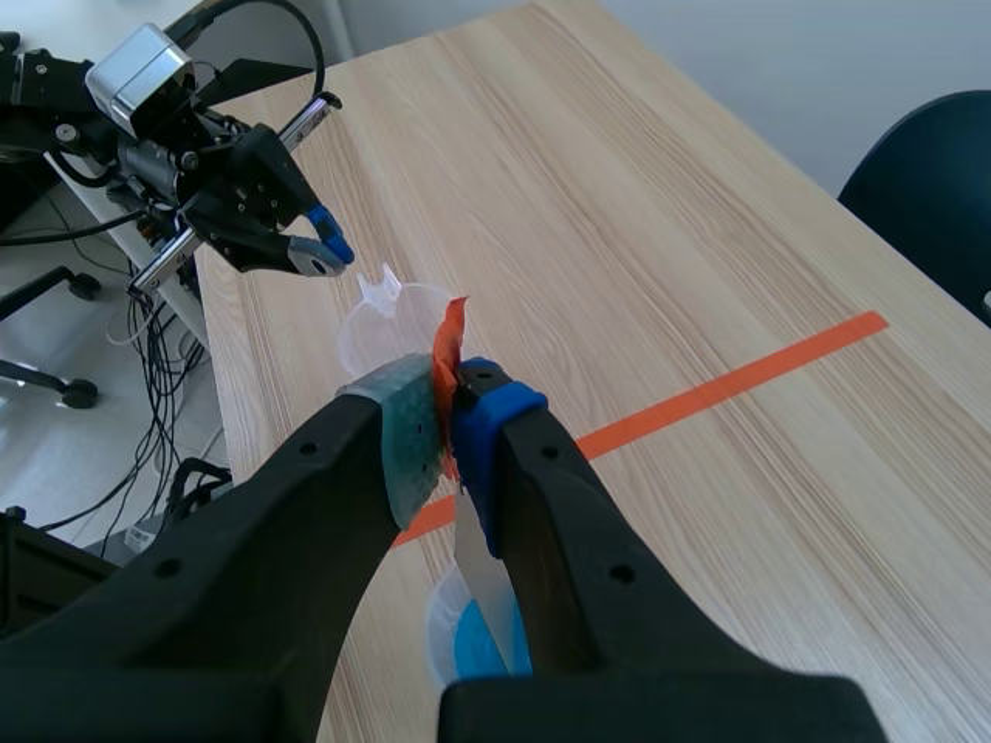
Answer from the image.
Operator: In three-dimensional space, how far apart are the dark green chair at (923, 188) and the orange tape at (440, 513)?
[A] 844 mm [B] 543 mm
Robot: B
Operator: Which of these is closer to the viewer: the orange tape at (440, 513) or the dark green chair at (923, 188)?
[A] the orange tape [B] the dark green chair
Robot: A
